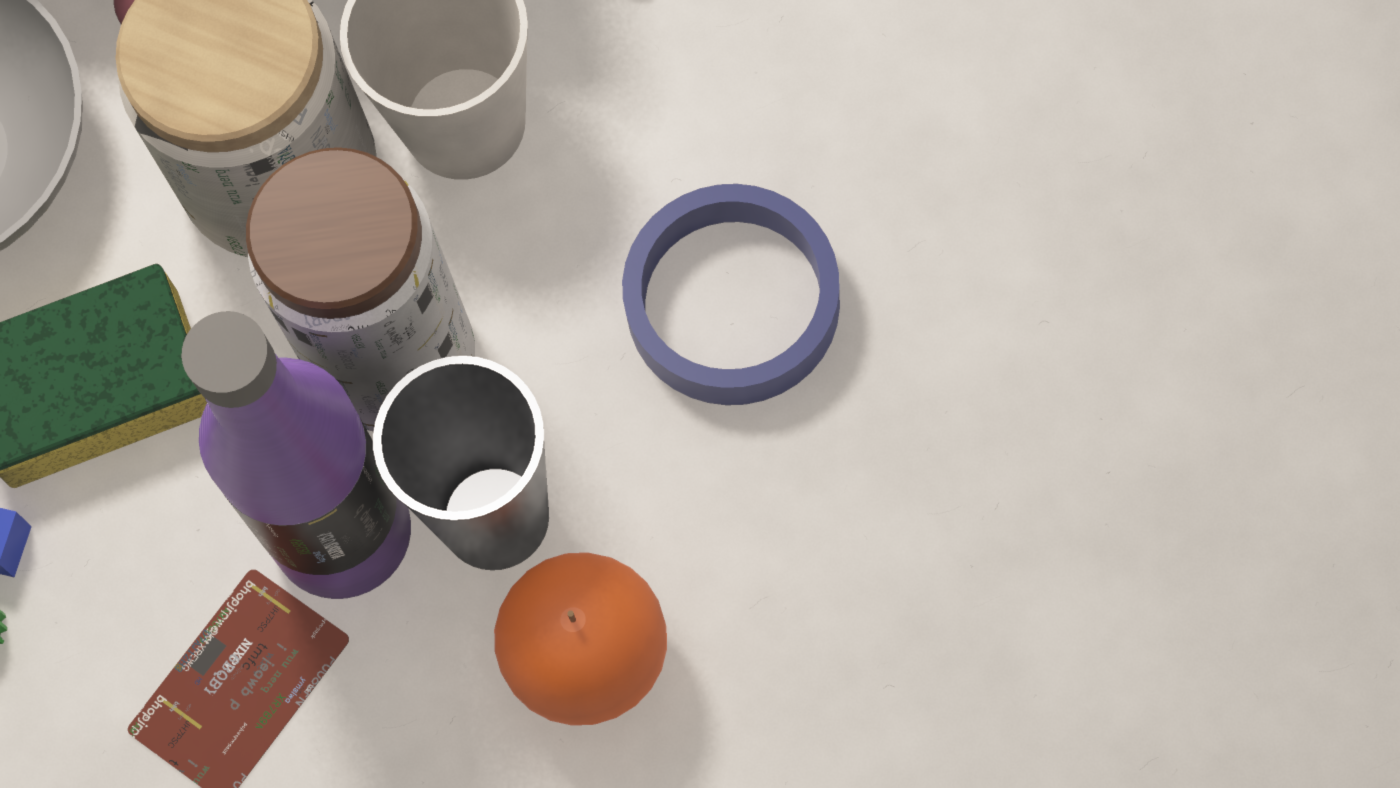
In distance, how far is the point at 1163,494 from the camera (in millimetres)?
1190

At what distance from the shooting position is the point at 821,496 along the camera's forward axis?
1198mm

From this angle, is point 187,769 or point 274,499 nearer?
point 274,499

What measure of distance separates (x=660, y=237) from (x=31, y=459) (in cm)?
28.2

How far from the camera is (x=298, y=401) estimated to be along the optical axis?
40.74 inches

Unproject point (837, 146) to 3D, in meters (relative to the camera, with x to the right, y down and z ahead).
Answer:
(0.060, -0.109, 1.248)

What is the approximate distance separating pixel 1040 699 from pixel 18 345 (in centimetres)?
45.5

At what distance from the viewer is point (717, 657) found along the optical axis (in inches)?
46.39

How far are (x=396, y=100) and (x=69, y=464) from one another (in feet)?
0.692

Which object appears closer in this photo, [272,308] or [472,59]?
[272,308]

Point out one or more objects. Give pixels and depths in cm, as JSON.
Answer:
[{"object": "cup", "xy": [443, 74], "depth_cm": 126.5}, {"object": "jar", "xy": [354, 273], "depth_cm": 107.5}]

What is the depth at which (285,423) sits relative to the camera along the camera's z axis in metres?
1.030

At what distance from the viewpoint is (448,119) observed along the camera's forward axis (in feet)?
3.823

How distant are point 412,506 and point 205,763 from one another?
170 millimetres

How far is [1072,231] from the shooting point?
122.9 cm

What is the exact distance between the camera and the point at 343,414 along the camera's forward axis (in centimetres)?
106.6

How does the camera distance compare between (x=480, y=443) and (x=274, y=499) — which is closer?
(x=274, y=499)

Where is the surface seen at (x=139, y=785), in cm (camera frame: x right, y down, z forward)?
(-23.2, 16.2, 117.5)
